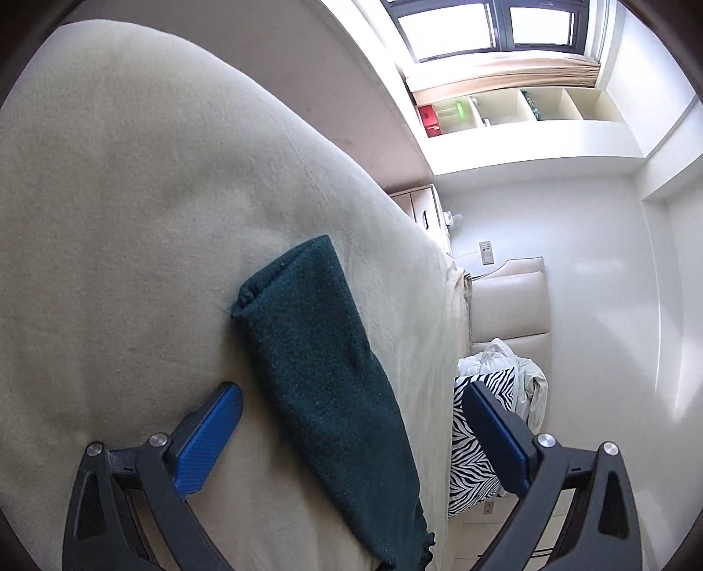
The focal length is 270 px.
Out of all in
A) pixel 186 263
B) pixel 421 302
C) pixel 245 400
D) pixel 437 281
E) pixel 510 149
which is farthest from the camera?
pixel 510 149

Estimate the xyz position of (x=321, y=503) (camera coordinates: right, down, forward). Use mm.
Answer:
(-19, 138, 146)

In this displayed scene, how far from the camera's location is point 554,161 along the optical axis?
134.4 centimetres

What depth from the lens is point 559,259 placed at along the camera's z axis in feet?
5.298

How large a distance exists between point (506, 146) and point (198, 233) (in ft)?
6.909

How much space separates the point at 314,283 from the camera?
155 mm

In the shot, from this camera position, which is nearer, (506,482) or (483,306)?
(506,482)

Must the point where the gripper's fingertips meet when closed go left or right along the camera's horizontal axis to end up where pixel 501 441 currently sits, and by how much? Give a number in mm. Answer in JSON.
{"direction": "right", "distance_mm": 51}

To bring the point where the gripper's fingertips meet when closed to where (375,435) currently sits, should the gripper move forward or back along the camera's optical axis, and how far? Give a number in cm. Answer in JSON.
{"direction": "forward", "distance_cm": 6.6}

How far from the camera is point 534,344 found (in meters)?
1.559

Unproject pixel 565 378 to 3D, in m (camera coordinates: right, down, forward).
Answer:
(1.686, 0.599, 1.532)

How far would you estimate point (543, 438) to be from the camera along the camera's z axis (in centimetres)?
6.2

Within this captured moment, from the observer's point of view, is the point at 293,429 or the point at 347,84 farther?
the point at 347,84

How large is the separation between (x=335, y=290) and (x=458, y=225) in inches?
82.32

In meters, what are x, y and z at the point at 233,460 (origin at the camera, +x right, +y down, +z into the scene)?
(-0.052, 0.071, 0.097)

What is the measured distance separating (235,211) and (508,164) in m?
2.048

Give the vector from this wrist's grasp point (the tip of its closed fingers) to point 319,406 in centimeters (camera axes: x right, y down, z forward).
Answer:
(-1.7, 2.5, 1.3)

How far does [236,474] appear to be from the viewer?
0.096 m

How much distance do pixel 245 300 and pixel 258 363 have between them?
28 mm

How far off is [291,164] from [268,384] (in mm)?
133

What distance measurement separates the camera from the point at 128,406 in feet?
0.199

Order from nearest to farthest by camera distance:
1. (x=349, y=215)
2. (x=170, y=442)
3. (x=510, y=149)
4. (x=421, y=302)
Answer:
(x=170, y=442), (x=349, y=215), (x=421, y=302), (x=510, y=149)

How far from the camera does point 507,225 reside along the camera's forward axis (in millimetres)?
1814

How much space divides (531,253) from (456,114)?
129.7 cm

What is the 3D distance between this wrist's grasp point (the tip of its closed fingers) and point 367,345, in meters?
0.069

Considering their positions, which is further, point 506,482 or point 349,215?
point 349,215

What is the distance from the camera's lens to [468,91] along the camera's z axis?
153.3 centimetres
